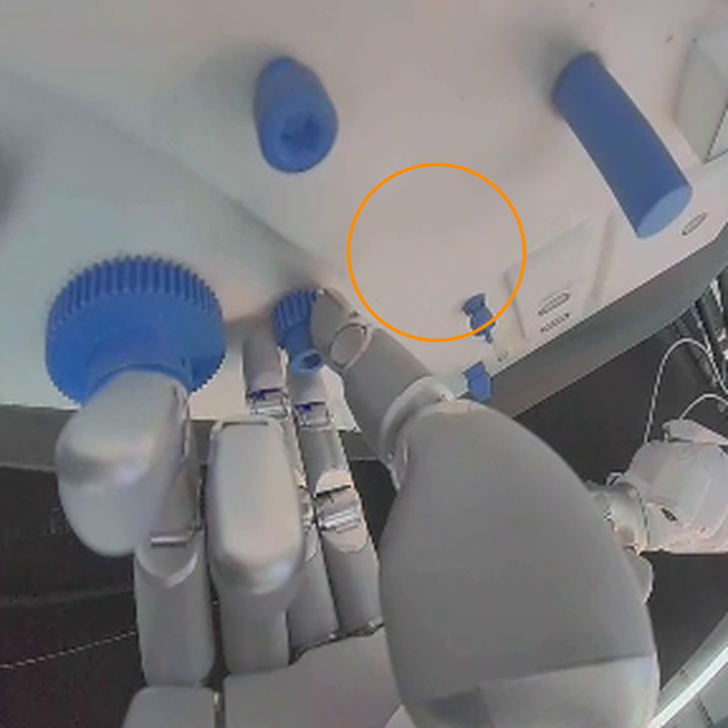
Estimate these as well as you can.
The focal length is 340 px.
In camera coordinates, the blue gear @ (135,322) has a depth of 3.4 inches.
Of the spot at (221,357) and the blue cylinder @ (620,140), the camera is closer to the blue cylinder @ (620,140).
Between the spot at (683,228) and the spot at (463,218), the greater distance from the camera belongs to the spot at (683,228).
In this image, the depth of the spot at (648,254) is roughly 7.7 inches.
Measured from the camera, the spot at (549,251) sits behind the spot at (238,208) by 2.8 inches.
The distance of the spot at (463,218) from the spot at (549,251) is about 3.0 inches.
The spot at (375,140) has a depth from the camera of 3.0 inches.
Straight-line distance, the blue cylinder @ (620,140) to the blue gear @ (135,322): 5.1 inches.
